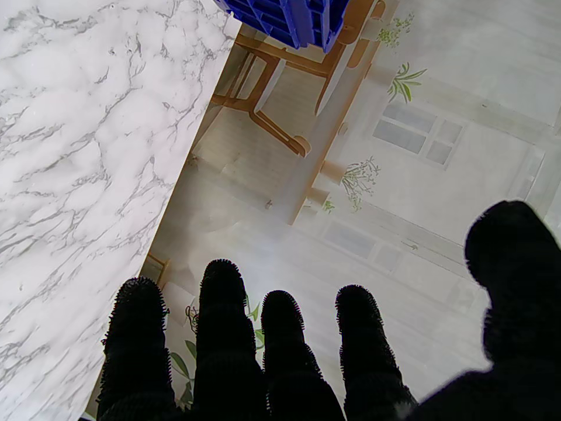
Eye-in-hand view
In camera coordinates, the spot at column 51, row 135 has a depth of 0.254 m.
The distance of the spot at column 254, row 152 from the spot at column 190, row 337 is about 0.387 m.
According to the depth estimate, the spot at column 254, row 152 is 0.683 m from the camera.
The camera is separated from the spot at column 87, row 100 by 0.271 m.
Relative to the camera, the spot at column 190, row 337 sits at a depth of 0.619 m.
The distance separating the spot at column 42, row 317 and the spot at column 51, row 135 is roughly 0.211 m.
